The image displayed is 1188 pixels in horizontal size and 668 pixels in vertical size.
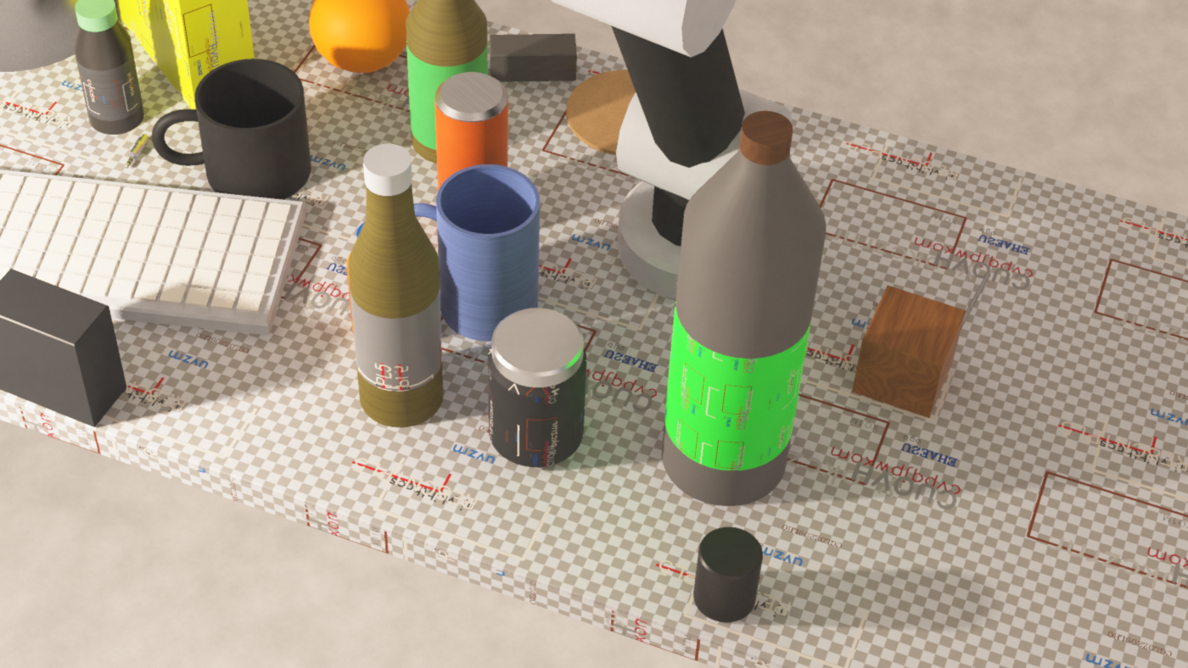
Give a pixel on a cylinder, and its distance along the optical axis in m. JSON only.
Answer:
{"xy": [727, 574], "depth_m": 1.272}

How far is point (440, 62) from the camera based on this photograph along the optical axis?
4.952 ft

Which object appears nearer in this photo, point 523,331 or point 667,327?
point 523,331

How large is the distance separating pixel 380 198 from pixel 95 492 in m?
1.162

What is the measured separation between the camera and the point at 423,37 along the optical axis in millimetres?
1501

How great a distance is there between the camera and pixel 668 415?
135.3 cm

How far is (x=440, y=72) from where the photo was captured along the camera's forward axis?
151.7 centimetres

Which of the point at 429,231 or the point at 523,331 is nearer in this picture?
the point at 523,331

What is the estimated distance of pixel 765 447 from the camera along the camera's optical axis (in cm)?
133.3

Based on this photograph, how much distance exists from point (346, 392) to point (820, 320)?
355mm

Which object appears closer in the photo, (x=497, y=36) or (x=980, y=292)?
(x=980, y=292)

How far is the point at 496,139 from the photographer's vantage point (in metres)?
1.456

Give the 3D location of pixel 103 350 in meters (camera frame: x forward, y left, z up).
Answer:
(1.373, 0.338, -0.011)

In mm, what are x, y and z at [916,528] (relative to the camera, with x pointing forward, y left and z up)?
(1366, -221, -133)

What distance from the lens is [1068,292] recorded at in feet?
4.983

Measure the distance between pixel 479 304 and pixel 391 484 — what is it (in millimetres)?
150

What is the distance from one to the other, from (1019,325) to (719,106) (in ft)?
1.035

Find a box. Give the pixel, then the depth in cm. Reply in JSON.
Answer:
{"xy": [58, 348], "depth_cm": 134.6}

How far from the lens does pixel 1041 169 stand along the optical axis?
2720mm
